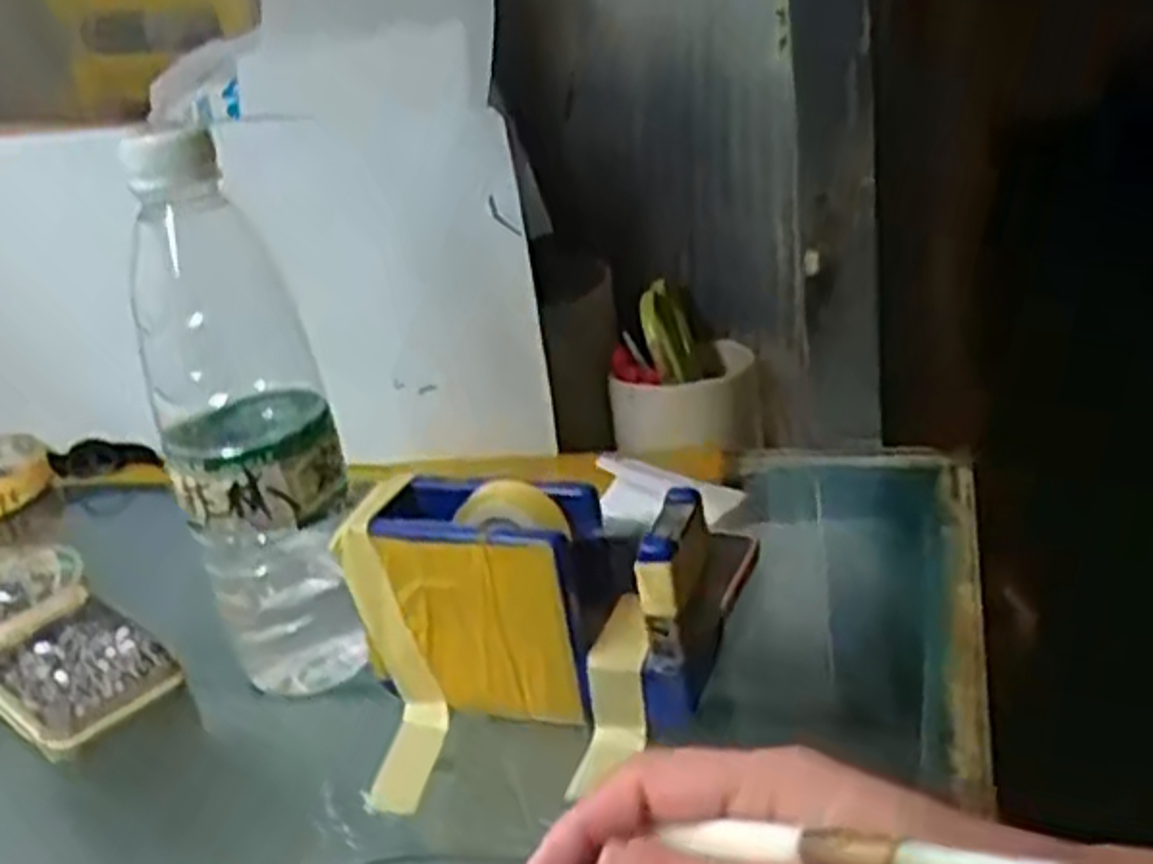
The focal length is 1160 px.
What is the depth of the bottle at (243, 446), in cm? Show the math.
Edge pixels: (152, 131), (327, 692)
Real span ≈ 23.0 cm
Span in the image = √((327 − 152)² + (692 − 131)²) = 588 px
Depth = focal length × real span / span in the image = 1160 × 23.0 / 588 = 45.4 cm
